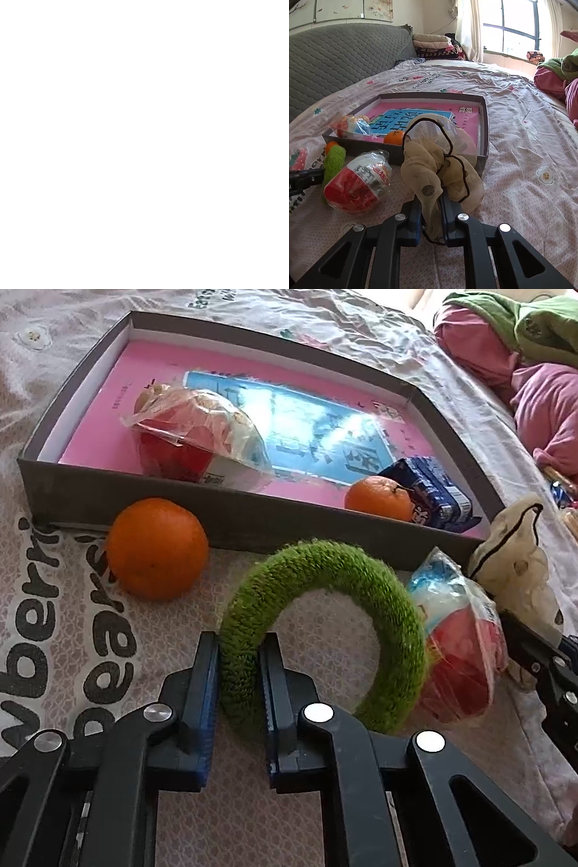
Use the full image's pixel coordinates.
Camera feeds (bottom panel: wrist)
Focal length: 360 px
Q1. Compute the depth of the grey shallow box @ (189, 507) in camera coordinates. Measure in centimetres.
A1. 14.4 cm.

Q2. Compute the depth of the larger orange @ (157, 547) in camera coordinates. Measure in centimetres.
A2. 12.4 cm.

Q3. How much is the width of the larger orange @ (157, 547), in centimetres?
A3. 3.8 cm.

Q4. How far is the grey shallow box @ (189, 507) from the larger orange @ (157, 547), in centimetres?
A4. 2.8 cm.

